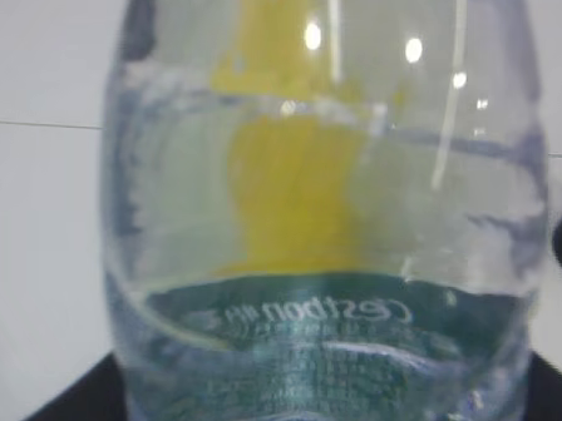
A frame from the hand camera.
distance from camera to the spot at x=87, y=336: 356 mm
the spot at x=4, y=64 observed depth: 479 mm
viewer distance to the spot at x=49, y=5: 537 mm
the spot at x=40, y=14 observed depth: 527 mm
